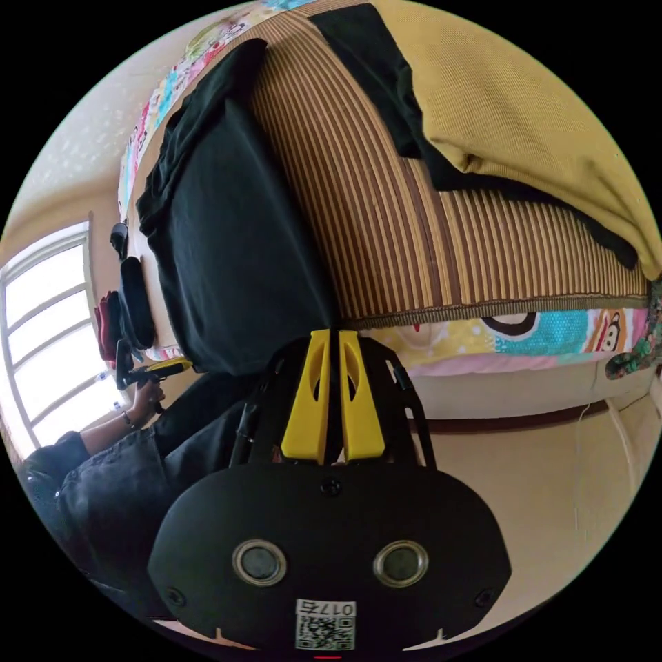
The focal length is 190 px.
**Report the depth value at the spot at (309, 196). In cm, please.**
The spot at (309, 196) has a depth from the camera of 12.9 centimetres.

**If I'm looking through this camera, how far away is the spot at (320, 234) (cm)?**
From the viewpoint of this photo, the spot at (320, 234) is 14.0 centimetres away.

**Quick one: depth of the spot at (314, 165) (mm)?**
The range from the camera to the spot at (314, 165) is 116 millimetres.

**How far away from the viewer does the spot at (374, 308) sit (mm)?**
The spot at (374, 308) lies at roughly 139 millimetres from the camera.

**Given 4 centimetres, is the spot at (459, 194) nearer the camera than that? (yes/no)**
no

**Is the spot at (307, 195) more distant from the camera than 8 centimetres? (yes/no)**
yes

